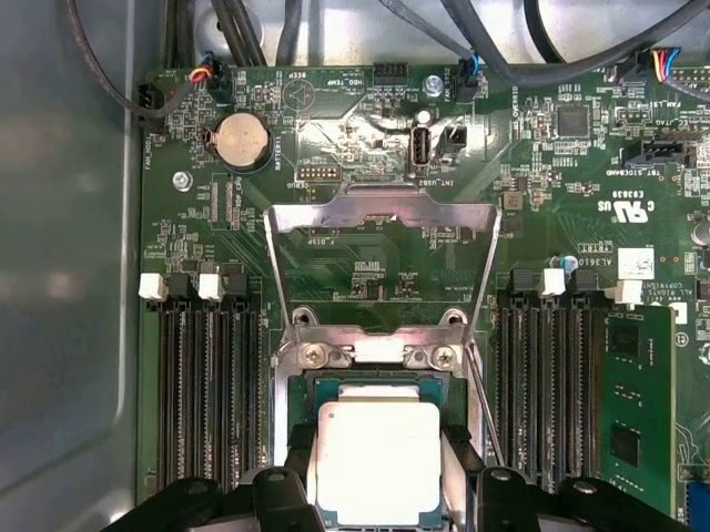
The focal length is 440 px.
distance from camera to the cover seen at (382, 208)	16.1 centimeters.
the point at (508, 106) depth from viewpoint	16.3 centimeters.
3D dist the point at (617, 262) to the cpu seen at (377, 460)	11.2 centimeters.
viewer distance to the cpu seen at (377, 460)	15.3 centimeters.
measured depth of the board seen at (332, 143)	16.5 centimeters.
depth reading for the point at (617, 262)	16.0 centimeters.
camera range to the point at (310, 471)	12.5 centimeters.
